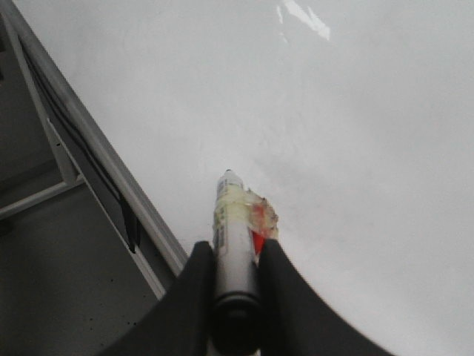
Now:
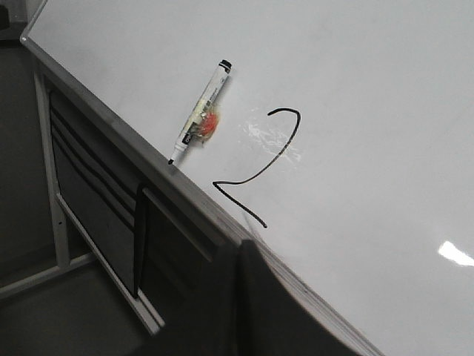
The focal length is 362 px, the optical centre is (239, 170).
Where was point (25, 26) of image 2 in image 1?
out of view
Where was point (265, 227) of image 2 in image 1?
hidden
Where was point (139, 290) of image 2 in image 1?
[136, 247]
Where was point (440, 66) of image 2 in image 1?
out of view
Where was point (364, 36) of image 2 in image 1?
[461, 62]
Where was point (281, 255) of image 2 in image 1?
out of view
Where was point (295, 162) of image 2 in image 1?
[308, 252]
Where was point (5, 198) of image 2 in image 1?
out of view
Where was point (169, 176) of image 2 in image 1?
[138, 208]
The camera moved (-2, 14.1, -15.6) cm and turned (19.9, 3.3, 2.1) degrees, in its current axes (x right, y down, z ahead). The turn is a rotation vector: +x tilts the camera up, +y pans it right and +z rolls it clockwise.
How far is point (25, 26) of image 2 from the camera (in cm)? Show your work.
Same point in image 1: out of view, so can't triangulate
Depth by eye ≈ 81.0 cm
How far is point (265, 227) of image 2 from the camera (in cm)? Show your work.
Same point in image 1: hidden, so can't triangulate
Depth by eye ≈ 36.8 cm
